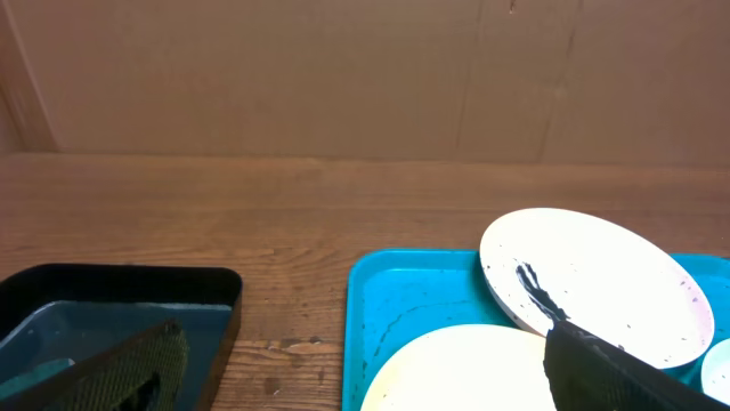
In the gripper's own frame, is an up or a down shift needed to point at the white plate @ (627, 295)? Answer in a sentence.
In the gripper frame, pointing straight at the white plate @ (627, 295) requires the gripper to move down.
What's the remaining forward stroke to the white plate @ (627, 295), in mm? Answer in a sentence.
The white plate @ (627, 295) lies ahead of the gripper tips, along the gripper axis, by 195 mm.
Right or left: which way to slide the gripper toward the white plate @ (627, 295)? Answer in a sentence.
For alignment with the white plate @ (627, 295), the direction of travel is right.
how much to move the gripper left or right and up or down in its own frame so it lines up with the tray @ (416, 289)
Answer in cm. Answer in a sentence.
The alignment correction needed for the tray @ (416, 289) in the tool frame is 4.8 cm to the right and 14.9 cm down.
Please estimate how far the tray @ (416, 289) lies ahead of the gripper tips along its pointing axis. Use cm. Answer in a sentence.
In the gripper's forward direction, the gap from the tips to the tray @ (416, 289) measures 20.6 cm.
